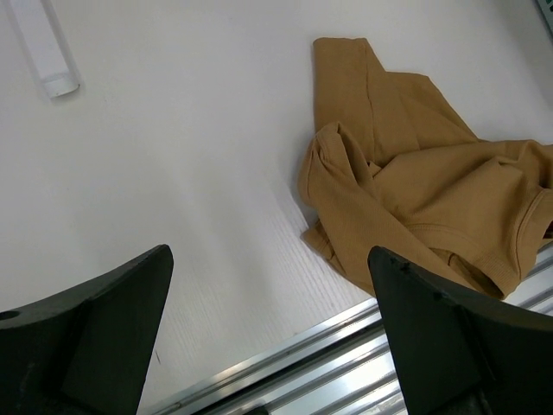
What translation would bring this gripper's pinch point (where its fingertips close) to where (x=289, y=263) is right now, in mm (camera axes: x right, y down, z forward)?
(15, 37, 211)

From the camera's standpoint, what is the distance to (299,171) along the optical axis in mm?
371

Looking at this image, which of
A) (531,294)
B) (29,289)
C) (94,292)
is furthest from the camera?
(531,294)

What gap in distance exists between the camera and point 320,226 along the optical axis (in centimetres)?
35.1

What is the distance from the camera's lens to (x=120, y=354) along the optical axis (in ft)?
0.323

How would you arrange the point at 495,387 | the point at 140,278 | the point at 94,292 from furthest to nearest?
the point at 140,278
the point at 94,292
the point at 495,387

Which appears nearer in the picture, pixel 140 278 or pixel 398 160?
pixel 140 278

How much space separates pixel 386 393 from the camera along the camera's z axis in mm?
354

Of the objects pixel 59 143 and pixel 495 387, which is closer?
pixel 495 387

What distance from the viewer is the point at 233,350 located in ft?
1.139

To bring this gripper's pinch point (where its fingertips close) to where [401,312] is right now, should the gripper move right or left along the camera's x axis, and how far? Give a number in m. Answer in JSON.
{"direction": "right", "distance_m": 0.044}

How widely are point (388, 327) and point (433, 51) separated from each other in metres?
0.387

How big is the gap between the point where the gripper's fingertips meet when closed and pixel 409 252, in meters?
0.213

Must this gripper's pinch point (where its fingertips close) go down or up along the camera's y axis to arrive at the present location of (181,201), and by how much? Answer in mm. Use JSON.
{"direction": "up", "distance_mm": 30}

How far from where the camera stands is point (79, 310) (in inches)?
3.10

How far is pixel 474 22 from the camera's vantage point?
1.335 feet

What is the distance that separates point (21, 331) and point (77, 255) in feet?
1.077

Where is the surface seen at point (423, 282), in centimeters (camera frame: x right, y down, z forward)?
(4.4, 2.1, 10.0)

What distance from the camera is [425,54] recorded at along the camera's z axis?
398 mm

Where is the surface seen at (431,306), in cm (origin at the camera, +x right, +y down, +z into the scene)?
(4.3, 2.7, 9.3)

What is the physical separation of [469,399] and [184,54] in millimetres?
400

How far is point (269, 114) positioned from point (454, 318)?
0.328 metres

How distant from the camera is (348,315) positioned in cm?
36.0

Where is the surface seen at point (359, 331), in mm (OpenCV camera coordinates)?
(88, 130, 362)

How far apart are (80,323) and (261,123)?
32.2cm

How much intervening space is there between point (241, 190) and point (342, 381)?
229 millimetres
